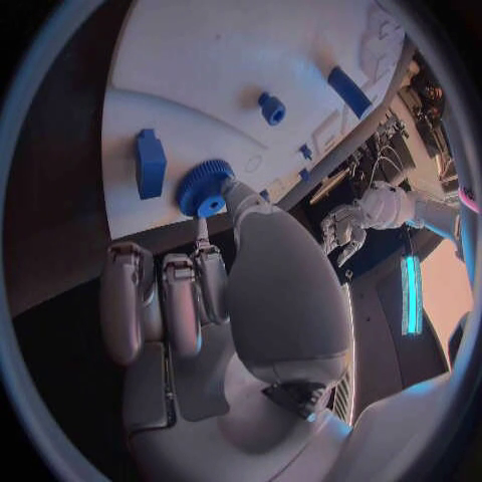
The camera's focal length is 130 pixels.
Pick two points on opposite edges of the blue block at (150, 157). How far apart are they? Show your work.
Real span: about 3.2 cm
Edge pixels: (148, 128), (153, 197)
Span in pixels = sqrt((153 - 148)^2 + (197 - 128)^2) = 69 px
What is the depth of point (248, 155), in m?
0.130
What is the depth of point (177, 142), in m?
0.073
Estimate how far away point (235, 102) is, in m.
0.066
